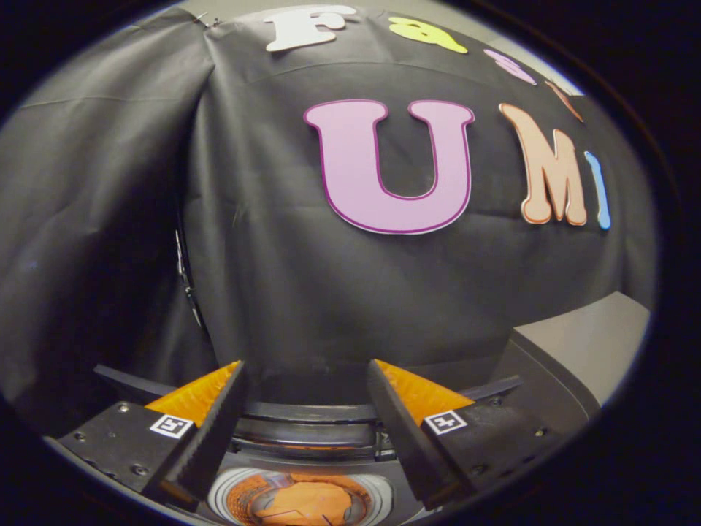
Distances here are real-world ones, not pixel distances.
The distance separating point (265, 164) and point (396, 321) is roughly 435 millimeters.
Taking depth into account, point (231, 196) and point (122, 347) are 345 millimeters apart.
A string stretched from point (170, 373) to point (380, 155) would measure 563 millimeters.
